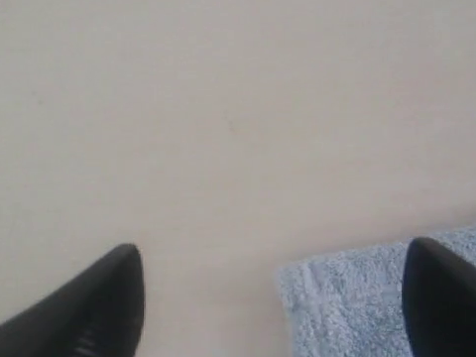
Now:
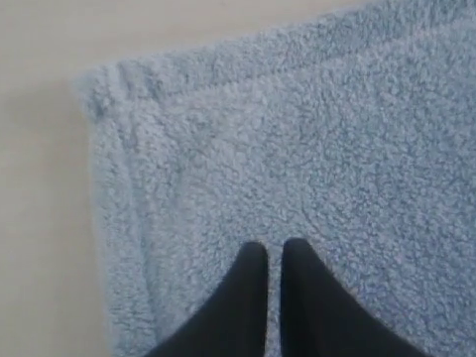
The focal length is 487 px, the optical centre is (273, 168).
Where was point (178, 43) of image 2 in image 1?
[357, 247]
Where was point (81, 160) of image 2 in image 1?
[283, 344]
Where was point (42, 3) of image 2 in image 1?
[247, 207]
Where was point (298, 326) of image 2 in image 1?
on the gripper
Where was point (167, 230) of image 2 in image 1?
out of view
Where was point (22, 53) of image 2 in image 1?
[233, 248]
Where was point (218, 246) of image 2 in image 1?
out of view
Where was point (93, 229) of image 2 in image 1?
out of view
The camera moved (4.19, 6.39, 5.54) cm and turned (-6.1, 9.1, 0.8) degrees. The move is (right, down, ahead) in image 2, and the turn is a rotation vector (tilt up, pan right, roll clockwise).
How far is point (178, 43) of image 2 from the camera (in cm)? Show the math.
Same point in image 1: (357, 247)
Lens distortion: small
Without the rotation = (357, 247) rotated by (6.1, -9.1, -0.8) degrees = (279, 193)
Disparity in y = 193 - 43 = 150 px
Pixels from centre = 193 - 168 = 25 px
Depth = (focal length * move down - pixels from centre * move ahead) / disparity = (487 * 6.39 - 25 * 5.54) / 150 = (3111.93 - 138.5) / 150 = 2973.43 / 150 = 19.8 cm
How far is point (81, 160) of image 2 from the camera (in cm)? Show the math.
Same point in image 1: (283, 344)
Lens distortion: small
Without the rotation = (283, 344) rotated by (6.1, -9.1, -0.8) degrees = (208, 289)
Disparity in y = 289 - 160 = 129 px
Pixels from centre = 289 - 168 = 121 px
Depth = (focal length * move down - pixels from centre * move ahead) / disparity = (487 * 6.39 - 121 * 5.54) / 129 = (3111.93 - 670.34) / 129 = 2441.59 / 129 = 18.9 cm
